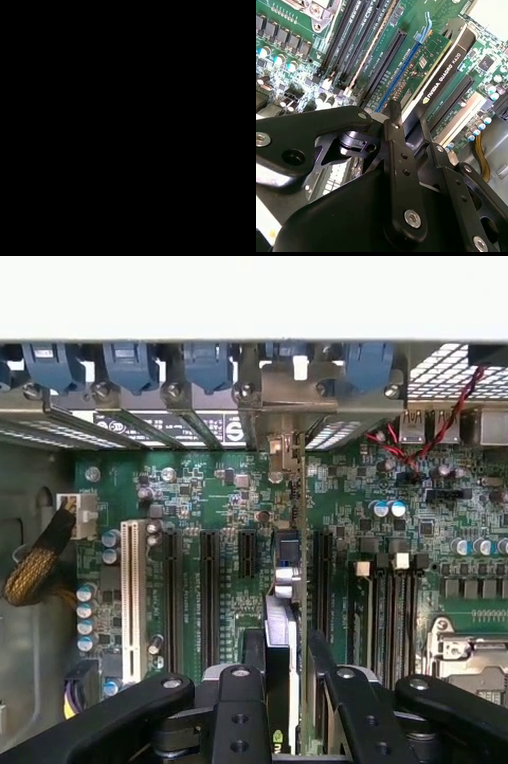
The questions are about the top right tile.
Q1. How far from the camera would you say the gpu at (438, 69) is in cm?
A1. ~12.8 centimeters.

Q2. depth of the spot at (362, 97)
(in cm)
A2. ~22.0 centimeters.

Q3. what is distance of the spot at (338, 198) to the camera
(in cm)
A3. ~6.7 centimeters.

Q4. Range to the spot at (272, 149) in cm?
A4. ~6.8 centimeters.

